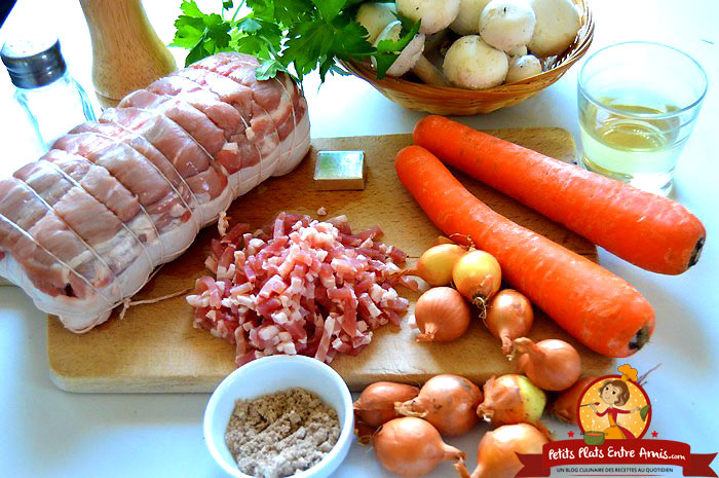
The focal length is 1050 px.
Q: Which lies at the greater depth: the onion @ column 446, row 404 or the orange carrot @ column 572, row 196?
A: orange carrot
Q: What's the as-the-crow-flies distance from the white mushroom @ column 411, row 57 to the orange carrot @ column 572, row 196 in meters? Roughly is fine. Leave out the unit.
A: 0.14
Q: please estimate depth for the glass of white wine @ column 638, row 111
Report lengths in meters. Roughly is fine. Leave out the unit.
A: 0.67
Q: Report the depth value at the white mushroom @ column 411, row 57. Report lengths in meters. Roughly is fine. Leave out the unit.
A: 0.67
